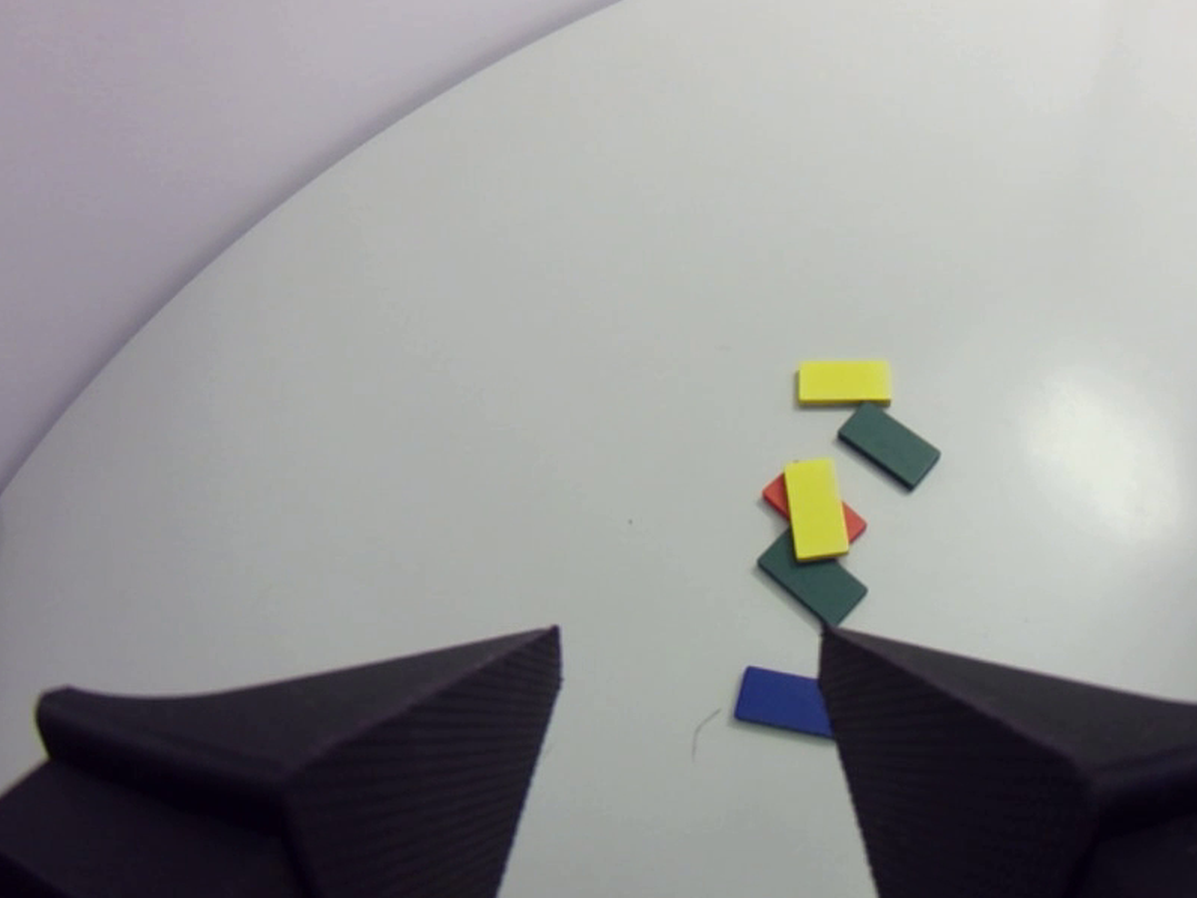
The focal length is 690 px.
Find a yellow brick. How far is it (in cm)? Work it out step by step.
Pixel: (830, 381)
Endpoints: (797, 382), (890, 382)
Size in pixels = 890 - 797 = 93 px
Physical size ≈ 4.3 cm
Distance = focal length × physical size / size in pixels = 690 × 4.3 / 93 = 31.9 cm
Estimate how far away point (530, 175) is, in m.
0.434
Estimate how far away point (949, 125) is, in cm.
38.4
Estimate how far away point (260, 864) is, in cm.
4.1
